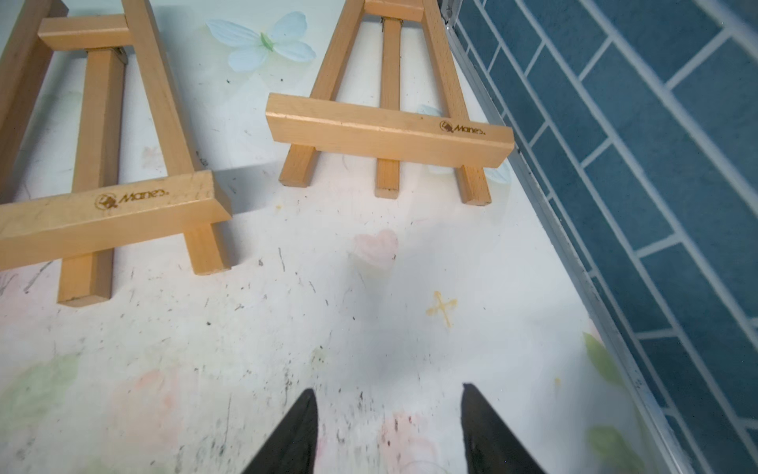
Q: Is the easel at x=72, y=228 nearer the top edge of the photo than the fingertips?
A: yes
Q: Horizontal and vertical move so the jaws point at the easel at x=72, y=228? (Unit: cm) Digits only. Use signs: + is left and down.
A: (17.6, -3.0)
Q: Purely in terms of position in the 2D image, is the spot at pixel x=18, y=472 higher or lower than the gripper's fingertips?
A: lower
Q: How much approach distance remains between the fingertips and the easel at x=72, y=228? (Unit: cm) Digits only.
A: 7.4
